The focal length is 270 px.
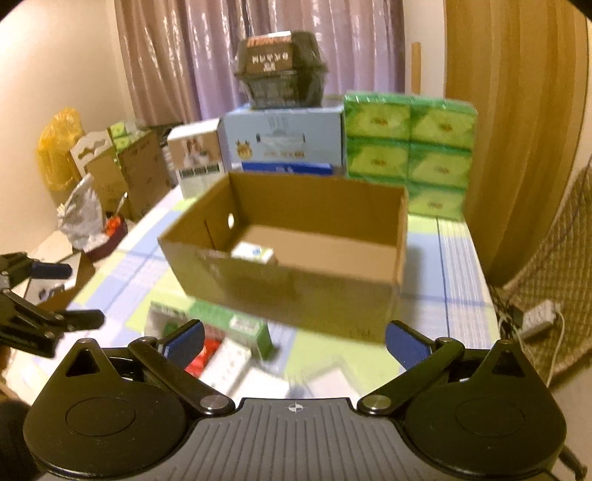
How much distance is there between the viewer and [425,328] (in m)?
0.364

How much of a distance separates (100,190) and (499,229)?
174.3cm

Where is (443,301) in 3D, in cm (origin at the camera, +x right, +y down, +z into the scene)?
(23.8, 7.4, 39.6)

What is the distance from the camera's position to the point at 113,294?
46.6 centimetres

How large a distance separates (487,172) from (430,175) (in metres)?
0.332

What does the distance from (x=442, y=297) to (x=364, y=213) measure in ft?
0.643

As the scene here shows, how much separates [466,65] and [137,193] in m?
1.459

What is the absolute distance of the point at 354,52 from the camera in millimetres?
1141

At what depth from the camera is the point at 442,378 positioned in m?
0.068

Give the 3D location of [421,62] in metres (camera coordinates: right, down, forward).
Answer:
(0.457, -0.703, 0.747)

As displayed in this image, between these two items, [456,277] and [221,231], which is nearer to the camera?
[456,277]

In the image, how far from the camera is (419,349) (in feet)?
0.319

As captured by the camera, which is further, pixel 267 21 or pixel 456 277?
pixel 267 21

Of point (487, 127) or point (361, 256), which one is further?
point (487, 127)

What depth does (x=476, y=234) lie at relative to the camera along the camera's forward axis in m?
0.784

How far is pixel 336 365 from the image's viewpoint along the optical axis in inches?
13.35

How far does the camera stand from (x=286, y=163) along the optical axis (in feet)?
2.010

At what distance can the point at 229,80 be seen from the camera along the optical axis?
1.392 m

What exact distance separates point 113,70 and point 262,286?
2195 millimetres

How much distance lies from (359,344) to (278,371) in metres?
0.116

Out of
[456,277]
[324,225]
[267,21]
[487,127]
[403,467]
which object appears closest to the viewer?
[403,467]

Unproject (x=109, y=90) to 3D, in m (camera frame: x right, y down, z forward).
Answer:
(-1.374, -1.221, 1.423)

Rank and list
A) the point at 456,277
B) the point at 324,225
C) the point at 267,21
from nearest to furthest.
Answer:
the point at 456,277 → the point at 324,225 → the point at 267,21
